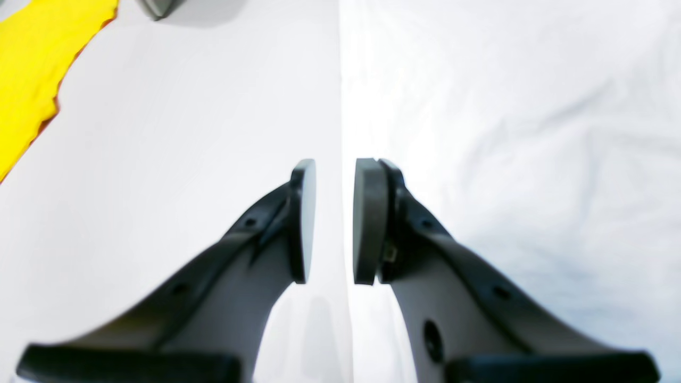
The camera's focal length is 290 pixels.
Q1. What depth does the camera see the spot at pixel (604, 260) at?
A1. 19.0 cm

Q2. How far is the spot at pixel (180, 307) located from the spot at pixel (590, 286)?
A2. 23.5 cm

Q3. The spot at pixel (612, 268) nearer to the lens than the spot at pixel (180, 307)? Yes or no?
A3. No

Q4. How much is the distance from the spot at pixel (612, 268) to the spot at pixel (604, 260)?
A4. 0.6 cm

